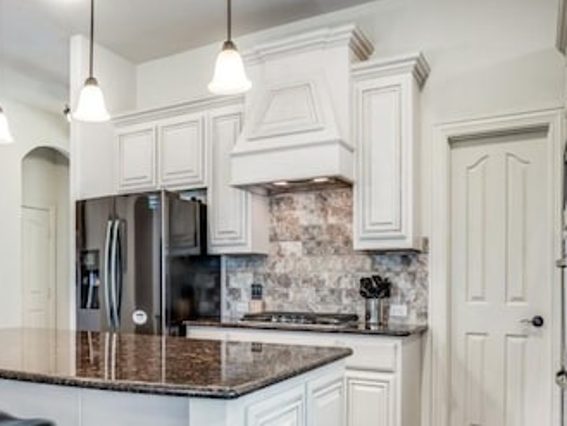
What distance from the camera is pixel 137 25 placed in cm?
434

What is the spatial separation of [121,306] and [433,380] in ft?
7.01

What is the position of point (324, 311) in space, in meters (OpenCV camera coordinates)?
(0.29, 0.71, 4.03)

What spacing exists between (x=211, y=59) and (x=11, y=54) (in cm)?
174

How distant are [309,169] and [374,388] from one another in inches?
54.3

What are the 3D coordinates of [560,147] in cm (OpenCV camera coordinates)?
(158, -35, 353)

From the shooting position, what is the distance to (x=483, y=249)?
12.4 ft

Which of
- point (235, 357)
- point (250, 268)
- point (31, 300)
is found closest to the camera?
point (235, 357)

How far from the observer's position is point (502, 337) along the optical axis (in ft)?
12.0

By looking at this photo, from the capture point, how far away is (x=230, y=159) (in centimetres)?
410

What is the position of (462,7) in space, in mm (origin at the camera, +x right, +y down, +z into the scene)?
(1117, -1277, 3951)

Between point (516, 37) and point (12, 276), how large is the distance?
16.7 feet

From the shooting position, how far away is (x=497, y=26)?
3.84 m

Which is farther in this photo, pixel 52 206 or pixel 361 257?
pixel 52 206

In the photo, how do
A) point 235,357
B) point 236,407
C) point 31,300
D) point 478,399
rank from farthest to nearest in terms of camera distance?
point 31,300 > point 478,399 > point 235,357 > point 236,407

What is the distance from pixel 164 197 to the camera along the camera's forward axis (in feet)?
12.6

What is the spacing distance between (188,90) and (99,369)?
3.52 meters

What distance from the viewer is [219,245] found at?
4113 millimetres

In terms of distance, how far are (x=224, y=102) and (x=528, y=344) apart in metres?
2.58

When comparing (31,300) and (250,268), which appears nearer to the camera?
(250,268)

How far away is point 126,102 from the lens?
4.92 m

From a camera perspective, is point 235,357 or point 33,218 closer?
point 235,357

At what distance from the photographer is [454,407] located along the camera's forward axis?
3690 mm
